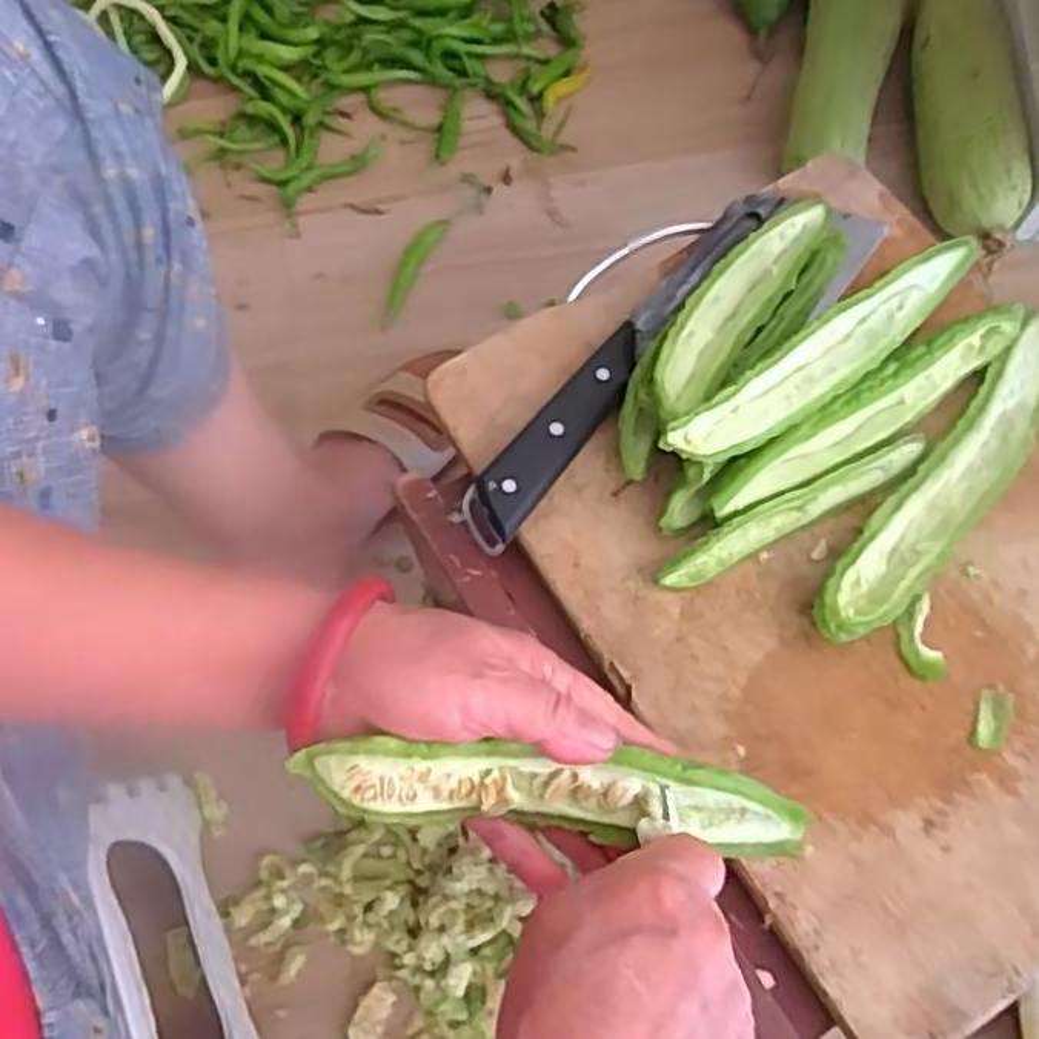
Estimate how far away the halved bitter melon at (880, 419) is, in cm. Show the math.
Edge pixels: (715, 516), (1022, 307)
Real size ≈ 18.7 cm
Apparent size = √((1022 - 715)² + (516 - 307)²) = 371 px
Focal length ≈ 920 px
Distance = focal length × real size / apparent size = 920 × 18.7 / 371 = 46.4 cm
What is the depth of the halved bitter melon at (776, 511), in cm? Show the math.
Edge pixels: (657, 585), (924, 438)
Real size ≈ 15.3 cm
Apparent size = √((924 - 657)² + (585 - 438)²) = 305 px
Distance = focal length × real size / apparent size = 920 × 15.3 / 305 = 46.2 cm
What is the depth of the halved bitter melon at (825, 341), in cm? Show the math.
Edge pixels: (682, 455), (977, 243)
Real size ≈ 17.2 cm
Apparent size = √((977 - 682)² + (455 - 243)²) = 363 px
Distance = focal length × real size / apparent size = 920 × 17.2 / 363 = 43.6 cm
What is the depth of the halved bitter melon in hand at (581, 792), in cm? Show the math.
Edge pixels: (290, 762), (807, 815)
Real size ≈ 19.0 cm
Apparent size = √((807 - 290)² + (815 - 762)²) = 520 px
Distance = focal length × real size / apparent size = 920 × 19.0 / 520 = 33.6 cm
